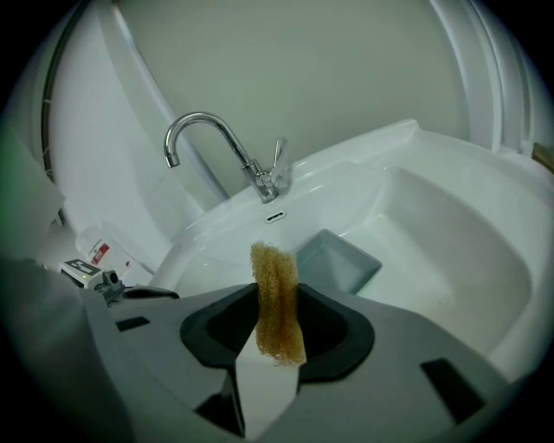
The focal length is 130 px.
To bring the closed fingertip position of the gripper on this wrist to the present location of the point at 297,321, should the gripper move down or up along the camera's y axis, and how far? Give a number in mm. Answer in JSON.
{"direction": "down", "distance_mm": 35}

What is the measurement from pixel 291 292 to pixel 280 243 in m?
0.23

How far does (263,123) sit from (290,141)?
0.377 feet

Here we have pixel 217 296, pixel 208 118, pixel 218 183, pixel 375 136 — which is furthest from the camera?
pixel 218 183

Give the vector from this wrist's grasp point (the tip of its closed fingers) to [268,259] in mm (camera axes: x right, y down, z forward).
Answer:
(-1, -19, 6)

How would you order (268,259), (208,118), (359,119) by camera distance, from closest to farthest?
(268,259), (208,118), (359,119)

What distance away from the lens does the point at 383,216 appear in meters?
0.27

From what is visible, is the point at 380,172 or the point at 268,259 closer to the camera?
the point at 268,259

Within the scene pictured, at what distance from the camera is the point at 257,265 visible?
0.11m

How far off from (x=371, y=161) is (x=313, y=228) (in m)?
0.21

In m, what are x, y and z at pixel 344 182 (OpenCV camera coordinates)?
(0.141, -0.083, 0.253)

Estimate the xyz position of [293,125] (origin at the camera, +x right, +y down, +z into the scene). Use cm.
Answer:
(5.7, -33.4, 39.6)

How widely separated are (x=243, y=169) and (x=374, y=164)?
0.29m

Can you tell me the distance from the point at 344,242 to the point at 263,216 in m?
0.19

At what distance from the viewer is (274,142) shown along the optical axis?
43.0 centimetres

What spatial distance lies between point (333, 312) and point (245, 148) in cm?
52.2

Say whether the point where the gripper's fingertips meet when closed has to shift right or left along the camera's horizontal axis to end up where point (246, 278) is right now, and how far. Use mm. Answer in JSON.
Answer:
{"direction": "left", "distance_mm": 86}

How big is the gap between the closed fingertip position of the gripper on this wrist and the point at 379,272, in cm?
21.7

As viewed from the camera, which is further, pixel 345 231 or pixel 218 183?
pixel 218 183

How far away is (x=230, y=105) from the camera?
1.158 feet

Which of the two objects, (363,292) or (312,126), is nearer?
(363,292)

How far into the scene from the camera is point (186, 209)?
0.43m

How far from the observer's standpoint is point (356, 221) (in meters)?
0.29

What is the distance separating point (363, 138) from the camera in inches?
10.89

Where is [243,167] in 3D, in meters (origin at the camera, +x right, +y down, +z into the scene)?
(-0.078, -0.124, 0.283)

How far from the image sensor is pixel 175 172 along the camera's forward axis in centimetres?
35.9

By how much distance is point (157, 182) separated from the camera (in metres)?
0.37
